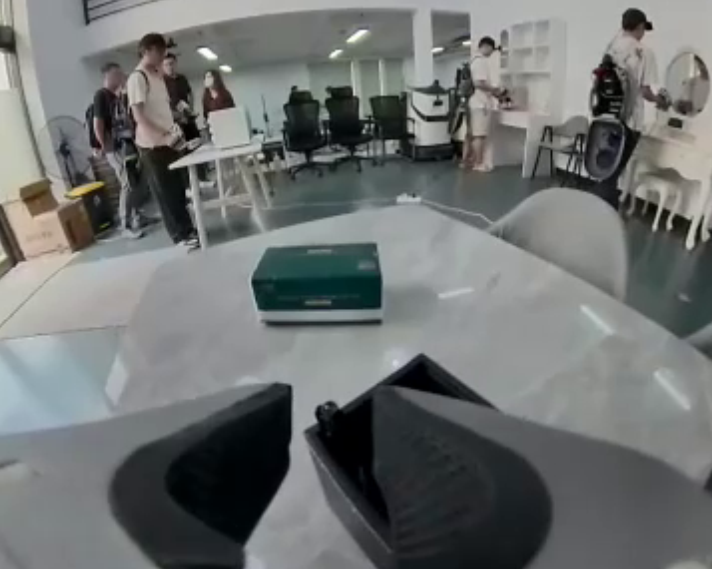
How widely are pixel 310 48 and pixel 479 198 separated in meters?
4.675

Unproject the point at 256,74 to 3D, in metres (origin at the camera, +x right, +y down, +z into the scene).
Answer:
(-1.969, -4.140, 4.870)

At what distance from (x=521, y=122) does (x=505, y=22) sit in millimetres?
1667

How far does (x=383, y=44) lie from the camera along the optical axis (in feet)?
16.333

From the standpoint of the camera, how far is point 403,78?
18.681 feet

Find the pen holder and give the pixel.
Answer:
[413, 390]

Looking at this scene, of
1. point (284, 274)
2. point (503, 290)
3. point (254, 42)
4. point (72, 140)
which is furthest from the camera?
point (254, 42)

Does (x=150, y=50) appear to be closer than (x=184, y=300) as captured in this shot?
No

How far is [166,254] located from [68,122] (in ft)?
8.912

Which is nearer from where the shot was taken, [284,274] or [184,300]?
[284,274]

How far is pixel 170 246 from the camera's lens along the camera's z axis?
252.5cm

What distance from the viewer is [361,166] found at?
4.355m

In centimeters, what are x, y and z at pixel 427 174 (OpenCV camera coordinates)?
(98.1, -144.7, 379.2)

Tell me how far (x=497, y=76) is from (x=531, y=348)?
4.647 meters

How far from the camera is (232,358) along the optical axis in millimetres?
371

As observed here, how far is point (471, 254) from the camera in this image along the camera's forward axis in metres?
0.551

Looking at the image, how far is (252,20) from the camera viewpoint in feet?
11.299

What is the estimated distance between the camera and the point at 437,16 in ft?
13.087
